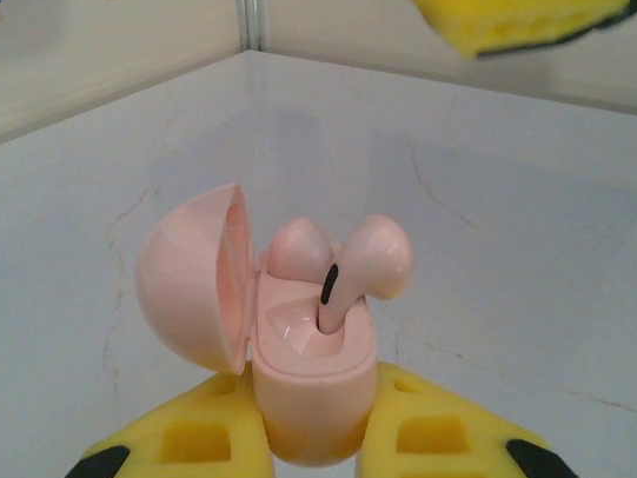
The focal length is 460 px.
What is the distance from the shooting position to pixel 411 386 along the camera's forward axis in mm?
80

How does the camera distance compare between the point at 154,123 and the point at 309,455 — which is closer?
the point at 309,455

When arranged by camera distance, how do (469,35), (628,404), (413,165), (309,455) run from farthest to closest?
(413,165) → (628,404) → (469,35) → (309,455)

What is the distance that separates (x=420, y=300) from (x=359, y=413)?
23.2 cm

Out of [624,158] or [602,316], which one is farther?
[624,158]

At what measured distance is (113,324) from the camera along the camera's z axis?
0.923 feet

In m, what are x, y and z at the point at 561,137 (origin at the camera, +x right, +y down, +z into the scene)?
(0.258, -0.108, 0.489)

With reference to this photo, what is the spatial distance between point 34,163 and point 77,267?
196 millimetres

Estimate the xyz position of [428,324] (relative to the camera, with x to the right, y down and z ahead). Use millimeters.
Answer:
(66, 51, 281)

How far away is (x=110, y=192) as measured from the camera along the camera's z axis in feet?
1.331

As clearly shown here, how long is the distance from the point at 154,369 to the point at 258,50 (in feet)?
2.275

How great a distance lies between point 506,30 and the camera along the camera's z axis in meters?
0.108

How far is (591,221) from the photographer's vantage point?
36.4cm

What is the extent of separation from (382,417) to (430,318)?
0.223m

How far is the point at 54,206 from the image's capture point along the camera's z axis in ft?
1.269

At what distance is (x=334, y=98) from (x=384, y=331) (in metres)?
0.389

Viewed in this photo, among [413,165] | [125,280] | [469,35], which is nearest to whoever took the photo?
[469,35]

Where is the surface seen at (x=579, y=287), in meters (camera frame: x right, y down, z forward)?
(0.171, 0.032, 0.305)

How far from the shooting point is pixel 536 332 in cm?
27.5

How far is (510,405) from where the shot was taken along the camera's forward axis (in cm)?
23.7

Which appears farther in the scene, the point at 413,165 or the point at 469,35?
the point at 413,165

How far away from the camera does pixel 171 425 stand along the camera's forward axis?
0.069m

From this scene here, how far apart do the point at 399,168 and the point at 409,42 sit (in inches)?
13.55
